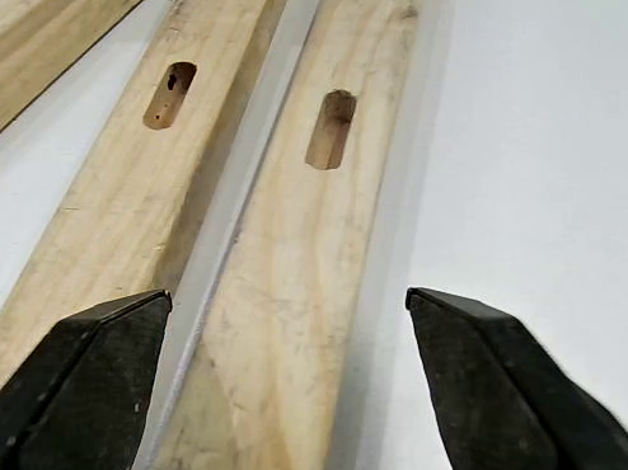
the camera and the outer leg at pixel <308, 202> less than 200 mm apart? Yep
How far away from the viewer does point <293, 366> sit? A rough figure will do. Tell me briefly. Estimated at 93 mm.
Point <484, 361>: less than 40 mm from camera? Nope
How far does point <242, 314> lie from the point of view of this shot? A rough figure will do. Tell me briefly. The depth is 101 mm.
What's the distance to point <41, 155> from the camera position? A rough figure will do. Tell me briefly. Its depth is about 155 mm.
